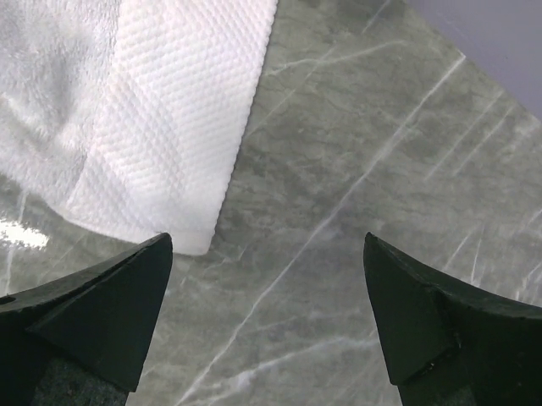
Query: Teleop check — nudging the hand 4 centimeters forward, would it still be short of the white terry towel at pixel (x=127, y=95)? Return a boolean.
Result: True
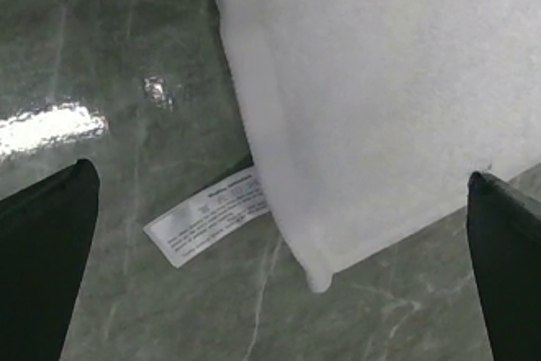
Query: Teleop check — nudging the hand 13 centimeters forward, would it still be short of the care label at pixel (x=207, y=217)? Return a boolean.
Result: False
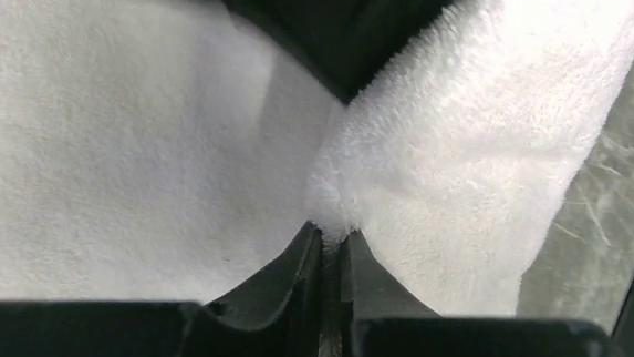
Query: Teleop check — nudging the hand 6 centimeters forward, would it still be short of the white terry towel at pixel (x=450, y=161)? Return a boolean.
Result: False
